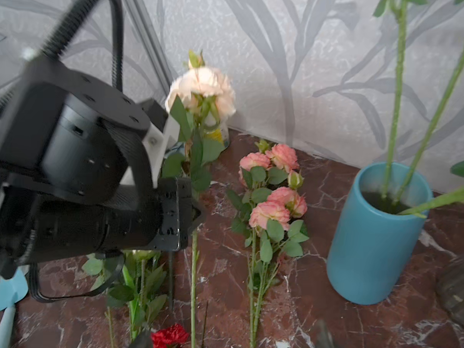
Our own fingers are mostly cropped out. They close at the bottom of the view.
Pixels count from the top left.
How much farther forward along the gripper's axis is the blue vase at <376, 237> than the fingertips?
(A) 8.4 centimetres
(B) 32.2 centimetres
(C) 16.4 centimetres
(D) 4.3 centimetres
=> (C) 16.4 centimetres
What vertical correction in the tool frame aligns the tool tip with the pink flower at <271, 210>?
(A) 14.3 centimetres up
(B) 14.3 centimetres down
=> (B) 14.3 centimetres down
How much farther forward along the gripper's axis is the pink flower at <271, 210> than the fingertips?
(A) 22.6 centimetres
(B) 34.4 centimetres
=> (B) 34.4 centimetres
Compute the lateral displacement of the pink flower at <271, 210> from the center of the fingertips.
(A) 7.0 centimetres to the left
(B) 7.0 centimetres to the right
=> (B) 7.0 centimetres to the right
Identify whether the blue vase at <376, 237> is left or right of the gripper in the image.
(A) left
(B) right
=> (B) right
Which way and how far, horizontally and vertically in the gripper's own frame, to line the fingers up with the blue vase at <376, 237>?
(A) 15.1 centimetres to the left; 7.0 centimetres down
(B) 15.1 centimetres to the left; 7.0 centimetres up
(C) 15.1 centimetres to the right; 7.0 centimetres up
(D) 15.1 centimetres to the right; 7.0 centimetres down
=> (D) 15.1 centimetres to the right; 7.0 centimetres down
